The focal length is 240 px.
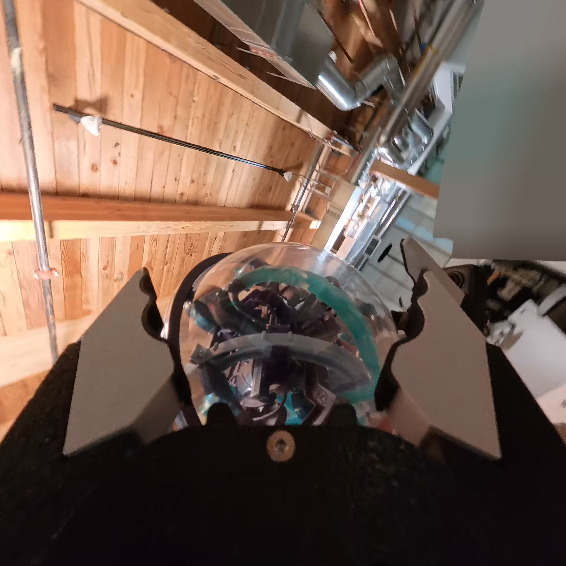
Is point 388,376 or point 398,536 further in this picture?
point 388,376

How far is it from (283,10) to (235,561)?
6.601ft

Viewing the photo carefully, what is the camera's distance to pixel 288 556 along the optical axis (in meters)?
0.04

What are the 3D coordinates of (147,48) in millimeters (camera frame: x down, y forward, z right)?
(-1580, 1599, -910)

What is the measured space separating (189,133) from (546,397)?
2.73m

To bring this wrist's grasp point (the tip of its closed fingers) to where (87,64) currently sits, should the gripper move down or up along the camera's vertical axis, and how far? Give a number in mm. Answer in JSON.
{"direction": "up", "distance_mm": 1318}

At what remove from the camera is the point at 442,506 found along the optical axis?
0.138 ft

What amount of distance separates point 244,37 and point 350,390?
1997mm

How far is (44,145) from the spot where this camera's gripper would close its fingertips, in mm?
2215

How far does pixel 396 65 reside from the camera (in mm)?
2504

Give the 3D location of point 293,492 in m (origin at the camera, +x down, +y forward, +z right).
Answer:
(0.039, 0.044, 0.002)

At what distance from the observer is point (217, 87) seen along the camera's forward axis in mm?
2068

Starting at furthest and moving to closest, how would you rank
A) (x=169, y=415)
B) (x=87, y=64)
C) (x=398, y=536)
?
(x=87, y=64), (x=169, y=415), (x=398, y=536)

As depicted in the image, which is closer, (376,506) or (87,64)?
(376,506)

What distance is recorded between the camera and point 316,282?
0.437ft

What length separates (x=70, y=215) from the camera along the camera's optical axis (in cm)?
158.7

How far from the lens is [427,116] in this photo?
427.9 cm

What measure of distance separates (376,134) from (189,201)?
258.4 cm

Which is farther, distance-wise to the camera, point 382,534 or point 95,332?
point 95,332

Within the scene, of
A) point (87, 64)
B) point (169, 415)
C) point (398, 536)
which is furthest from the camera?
point (87, 64)

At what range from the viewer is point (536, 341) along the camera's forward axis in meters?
1.04

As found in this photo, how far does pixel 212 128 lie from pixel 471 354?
2725 mm

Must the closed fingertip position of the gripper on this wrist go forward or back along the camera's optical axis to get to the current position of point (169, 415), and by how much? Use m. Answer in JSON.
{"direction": "back", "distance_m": 0.086}

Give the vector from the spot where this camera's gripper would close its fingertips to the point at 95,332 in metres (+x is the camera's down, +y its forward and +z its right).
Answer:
(0.031, -0.070, -0.065)

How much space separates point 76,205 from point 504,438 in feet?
7.60

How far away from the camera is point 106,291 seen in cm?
242.6

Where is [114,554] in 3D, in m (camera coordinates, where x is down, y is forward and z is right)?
(0.043, 0.037, -0.026)
